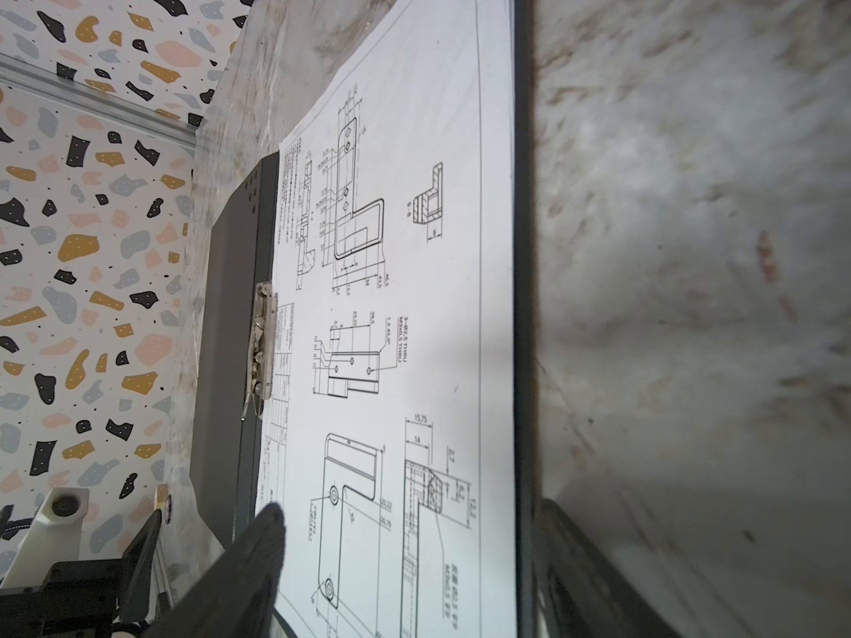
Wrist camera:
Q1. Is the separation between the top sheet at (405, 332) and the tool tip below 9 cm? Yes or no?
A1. Yes

